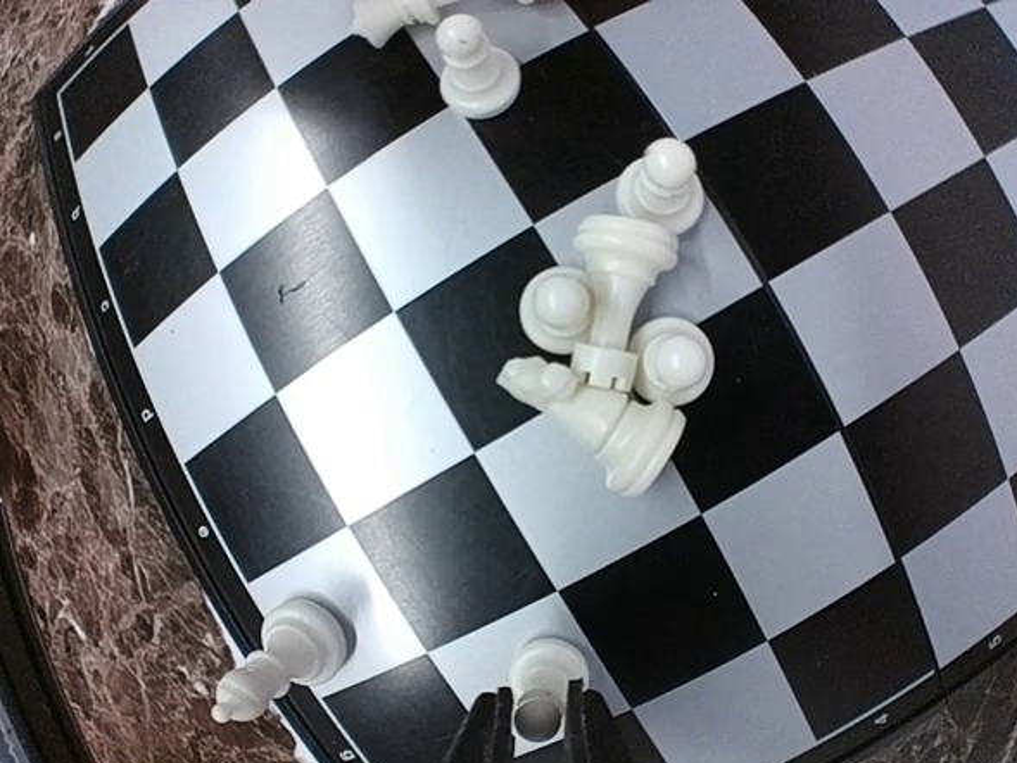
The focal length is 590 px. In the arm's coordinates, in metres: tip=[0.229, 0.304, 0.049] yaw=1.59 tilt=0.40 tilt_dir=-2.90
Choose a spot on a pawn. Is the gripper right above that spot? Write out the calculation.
Pawn: pixel (658, 185)
Spot straight below the gripper: (545, 677)
Offset right in the image ≈ 0.020 m
Offset up in the image ≈ 0.088 m
Image right, in the arm's axes = (cos(yaw), sin(yaw)) = (cos(1.59), sin(1.59)) = (-0.019, 1.000)
Image up, in the arm's axes = (-sin(yaw), cos(yaw)) = (-1.000, -0.019)
Move = offset right × image right + offset up × image up = 0.020 × (-0.019, 1.000) + 0.088 × (-1.000, -0.019) = (-0.088, 0.018) m
Target = tip + move = (0.229, 0.304) + (-0.088, 0.018) = (0.141, 0.322) m
Distance to move = √((-0.088)² + 0.018²) = 0.090 m
Lined up (within 0.02 m)? 0.090 ≥ 0.02, so no
